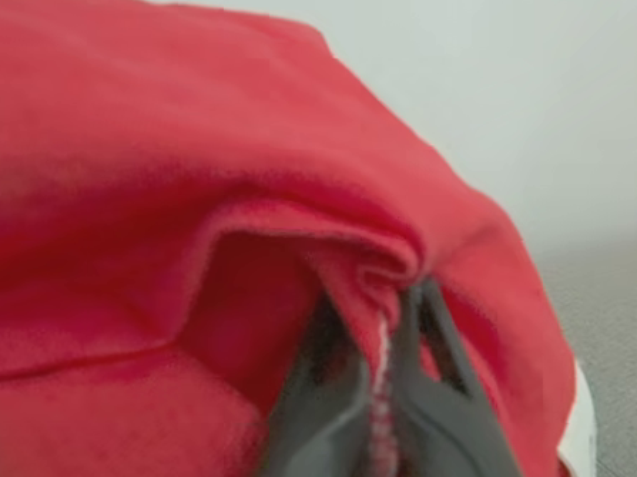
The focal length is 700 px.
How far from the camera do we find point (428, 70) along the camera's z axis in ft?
2.21

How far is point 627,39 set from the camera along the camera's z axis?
2.667 feet

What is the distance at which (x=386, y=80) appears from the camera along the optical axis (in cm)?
64.9

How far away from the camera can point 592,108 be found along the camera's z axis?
839mm

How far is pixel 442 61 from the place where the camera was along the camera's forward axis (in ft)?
2.22

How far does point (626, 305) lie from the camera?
2.169ft

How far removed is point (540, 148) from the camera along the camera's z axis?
824 millimetres

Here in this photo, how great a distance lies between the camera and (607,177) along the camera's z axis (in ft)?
3.03

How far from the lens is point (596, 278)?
709 millimetres
